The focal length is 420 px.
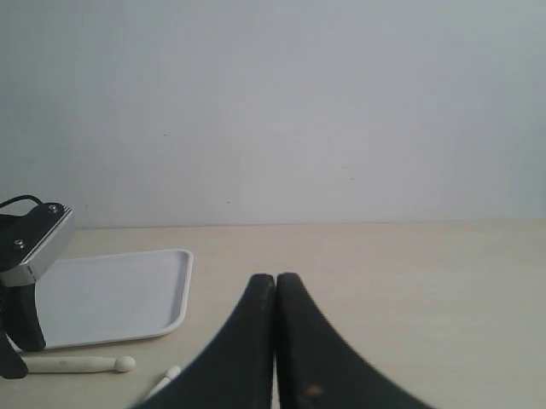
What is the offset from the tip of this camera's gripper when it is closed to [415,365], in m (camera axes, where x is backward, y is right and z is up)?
(-0.279, 0.133, -0.133)

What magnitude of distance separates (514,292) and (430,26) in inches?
14.05

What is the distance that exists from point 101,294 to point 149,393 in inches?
7.36

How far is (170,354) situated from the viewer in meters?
0.426

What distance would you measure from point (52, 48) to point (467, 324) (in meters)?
0.639

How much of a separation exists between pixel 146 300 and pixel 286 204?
0.271 m

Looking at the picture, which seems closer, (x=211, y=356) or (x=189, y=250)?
(x=211, y=356)

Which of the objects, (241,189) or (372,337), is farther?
(241,189)

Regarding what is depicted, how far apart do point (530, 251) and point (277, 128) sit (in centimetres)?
39.6

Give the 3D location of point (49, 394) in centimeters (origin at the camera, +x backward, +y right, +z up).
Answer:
(-38.6, -20.3, -18.8)

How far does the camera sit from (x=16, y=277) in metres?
0.281

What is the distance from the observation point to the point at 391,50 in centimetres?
58.7

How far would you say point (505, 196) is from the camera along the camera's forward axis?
2.193 ft

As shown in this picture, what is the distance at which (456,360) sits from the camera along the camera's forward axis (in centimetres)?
40.4

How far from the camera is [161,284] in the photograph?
544 mm

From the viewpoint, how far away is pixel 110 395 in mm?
382

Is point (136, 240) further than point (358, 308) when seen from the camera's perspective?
Yes

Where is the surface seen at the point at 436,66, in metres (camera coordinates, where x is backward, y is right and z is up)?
(-0.594, 0.231, 0.171)

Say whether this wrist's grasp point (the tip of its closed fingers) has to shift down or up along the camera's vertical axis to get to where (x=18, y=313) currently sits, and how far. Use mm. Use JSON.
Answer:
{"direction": "down", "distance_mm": 59}

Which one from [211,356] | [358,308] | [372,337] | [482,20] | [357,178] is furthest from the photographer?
[357,178]

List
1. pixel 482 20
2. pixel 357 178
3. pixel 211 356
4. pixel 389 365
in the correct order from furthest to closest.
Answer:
pixel 357 178 > pixel 482 20 > pixel 389 365 > pixel 211 356

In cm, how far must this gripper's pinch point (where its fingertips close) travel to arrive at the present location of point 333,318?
37.2

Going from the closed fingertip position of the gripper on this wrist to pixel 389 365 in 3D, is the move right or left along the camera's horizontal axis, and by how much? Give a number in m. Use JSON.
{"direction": "right", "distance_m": 0.109}

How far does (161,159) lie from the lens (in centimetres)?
66.2

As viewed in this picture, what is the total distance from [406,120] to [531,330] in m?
0.317

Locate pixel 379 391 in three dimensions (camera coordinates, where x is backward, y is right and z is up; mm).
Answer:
(-65, 16, -31)

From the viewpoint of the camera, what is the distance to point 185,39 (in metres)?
0.589
